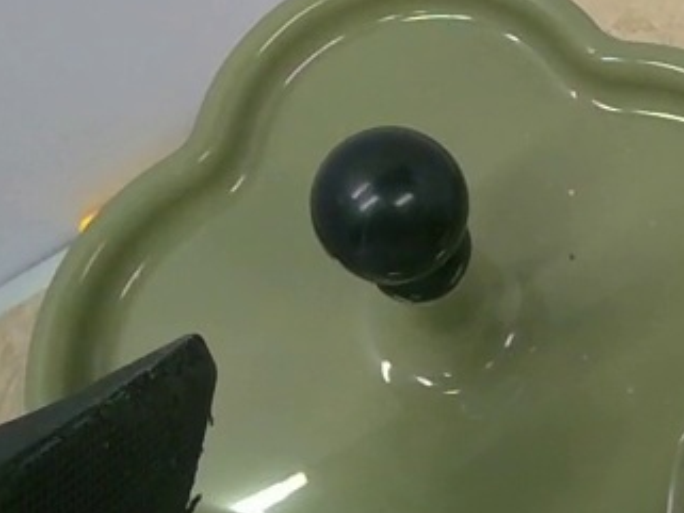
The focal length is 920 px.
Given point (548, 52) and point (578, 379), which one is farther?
point (548, 52)

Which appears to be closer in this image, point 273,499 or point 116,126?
point 273,499

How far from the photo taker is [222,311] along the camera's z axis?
9.73 inches

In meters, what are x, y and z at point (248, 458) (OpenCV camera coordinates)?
(-0.021, 0.048, 0.232)

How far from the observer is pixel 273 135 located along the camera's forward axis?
26.1cm

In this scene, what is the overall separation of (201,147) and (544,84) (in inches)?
3.69

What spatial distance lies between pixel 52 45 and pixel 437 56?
0.268 m

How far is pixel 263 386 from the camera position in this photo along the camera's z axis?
0.238 meters

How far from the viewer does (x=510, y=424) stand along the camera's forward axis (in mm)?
216

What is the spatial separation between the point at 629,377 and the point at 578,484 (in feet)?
0.090

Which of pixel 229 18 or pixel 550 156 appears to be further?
pixel 229 18

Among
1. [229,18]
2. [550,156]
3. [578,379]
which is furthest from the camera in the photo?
[229,18]

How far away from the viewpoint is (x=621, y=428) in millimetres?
208

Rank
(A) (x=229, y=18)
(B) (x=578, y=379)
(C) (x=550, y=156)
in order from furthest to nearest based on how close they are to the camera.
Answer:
(A) (x=229, y=18) > (C) (x=550, y=156) > (B) (x=578, y=379)

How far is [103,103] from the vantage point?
507 millimetres

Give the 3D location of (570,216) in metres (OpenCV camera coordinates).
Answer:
(0.059, -0.010, 0.231)

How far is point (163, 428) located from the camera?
0.133 m

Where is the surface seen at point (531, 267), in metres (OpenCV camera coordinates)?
(0.048, 0.003, 0.229)

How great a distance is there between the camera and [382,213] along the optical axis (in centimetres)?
16.6

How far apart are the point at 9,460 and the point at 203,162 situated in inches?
6.38

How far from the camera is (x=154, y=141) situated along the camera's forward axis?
54.8 centimetres

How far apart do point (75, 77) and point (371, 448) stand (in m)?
0.326

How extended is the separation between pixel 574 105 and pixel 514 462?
96 mm
